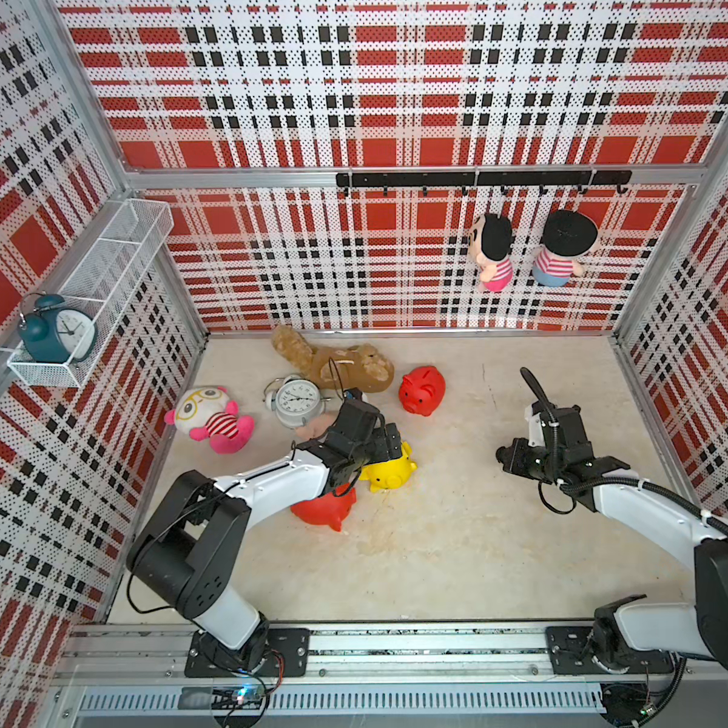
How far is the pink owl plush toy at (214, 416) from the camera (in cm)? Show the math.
Opposite edges: (199, 441), (229, 390)
Real size ≈ 13.8 cm
Size in pixels = sqrt((229 - 199)^2 + (441 - 390)^2) = 59 px
Focal length ≈ 440 px
Distance = focal length * real size / size in pixels = 440 * 13.8 / 59 = 102.9 cm
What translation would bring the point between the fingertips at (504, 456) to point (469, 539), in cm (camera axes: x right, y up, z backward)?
-7.8, -15.7, 3.3
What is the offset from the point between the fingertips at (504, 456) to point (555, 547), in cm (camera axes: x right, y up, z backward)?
8.8, -16.9, 4.6
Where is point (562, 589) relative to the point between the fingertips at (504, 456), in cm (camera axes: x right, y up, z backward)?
8.6, -23.1, 8.8
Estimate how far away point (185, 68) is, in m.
0.776
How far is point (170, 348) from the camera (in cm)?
113.9
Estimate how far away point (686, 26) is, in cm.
73.7
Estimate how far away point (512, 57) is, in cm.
76.8
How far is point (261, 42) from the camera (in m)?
0.751
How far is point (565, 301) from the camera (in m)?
1.214
